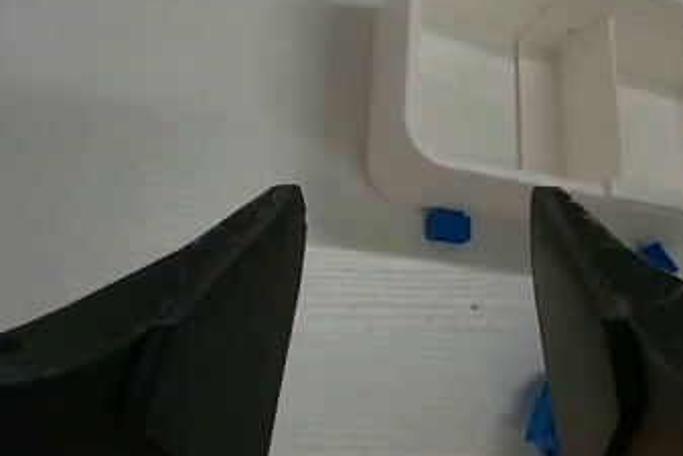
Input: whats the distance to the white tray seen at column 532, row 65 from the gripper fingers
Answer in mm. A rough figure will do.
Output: About 215 mm
